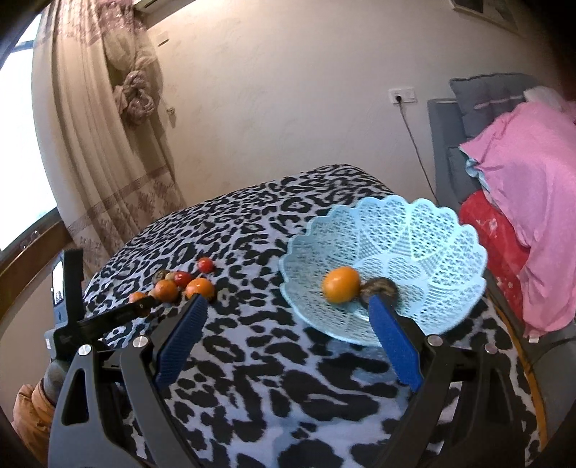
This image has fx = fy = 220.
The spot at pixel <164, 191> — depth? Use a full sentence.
The camera is separated from the spot at pixel <164, 191> by 130.5 cm.
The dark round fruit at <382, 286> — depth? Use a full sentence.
The camera is separated from the dark round fruit at <382, 286> by 19.8 cm.
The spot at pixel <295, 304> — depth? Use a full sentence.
The camera is separated from the spot at pixel <295, 304> by 18.9 cm.
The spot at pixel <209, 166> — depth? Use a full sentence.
The camera is separated from the spot at pixel <209, 166> by 130.0 cm.
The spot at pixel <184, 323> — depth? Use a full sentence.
The camera is separated from the spot at pixel <184, 323> by 8.6 cm.
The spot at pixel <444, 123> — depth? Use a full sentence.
The camera is separated from the spot at pixel <444, 123> by 91.7 cm.
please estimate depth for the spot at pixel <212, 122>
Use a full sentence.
The photo places the spot at pixel <212, 122> at a depth of 115.5 cm.
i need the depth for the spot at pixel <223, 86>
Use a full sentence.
The range from the camera to the spot at pixel <223, 86> is 103.7 cm.
